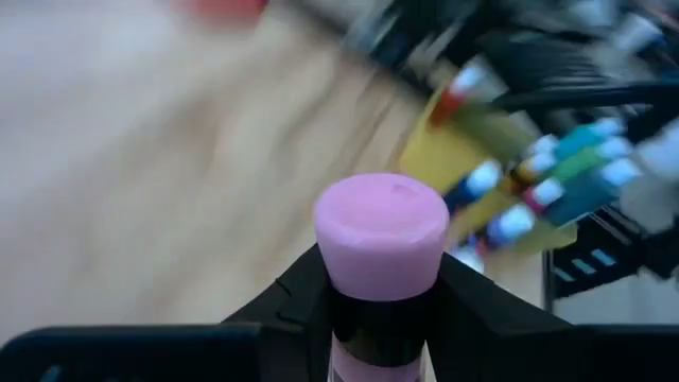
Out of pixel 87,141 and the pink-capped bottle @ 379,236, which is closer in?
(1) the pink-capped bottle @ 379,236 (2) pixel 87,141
(1)
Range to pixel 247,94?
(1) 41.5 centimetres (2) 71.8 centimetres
(1)
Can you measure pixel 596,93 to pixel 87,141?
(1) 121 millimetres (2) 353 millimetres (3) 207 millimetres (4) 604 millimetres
(4)
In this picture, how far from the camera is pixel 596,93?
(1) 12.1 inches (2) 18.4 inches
(2)
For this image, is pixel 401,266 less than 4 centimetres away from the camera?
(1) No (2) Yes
(1)
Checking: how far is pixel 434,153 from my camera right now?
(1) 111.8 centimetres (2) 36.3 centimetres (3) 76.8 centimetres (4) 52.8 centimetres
(4)
